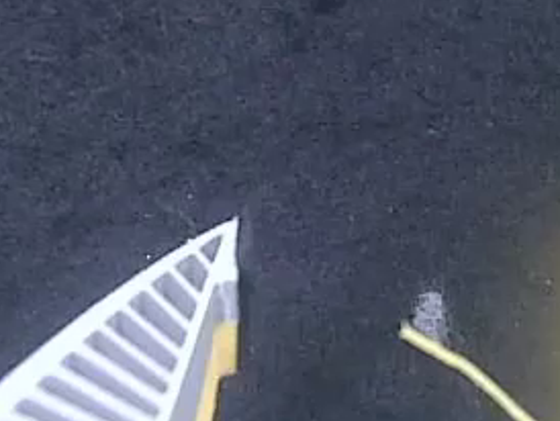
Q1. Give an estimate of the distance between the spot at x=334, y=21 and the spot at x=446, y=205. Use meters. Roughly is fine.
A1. 0.05m

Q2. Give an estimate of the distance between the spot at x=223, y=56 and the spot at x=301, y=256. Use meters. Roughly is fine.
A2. 0.05m

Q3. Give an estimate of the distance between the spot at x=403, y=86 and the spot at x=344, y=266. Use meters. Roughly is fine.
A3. 0.05m

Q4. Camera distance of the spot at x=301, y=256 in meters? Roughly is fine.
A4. 0.19m

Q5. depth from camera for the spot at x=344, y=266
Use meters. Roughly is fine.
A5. 0.20m

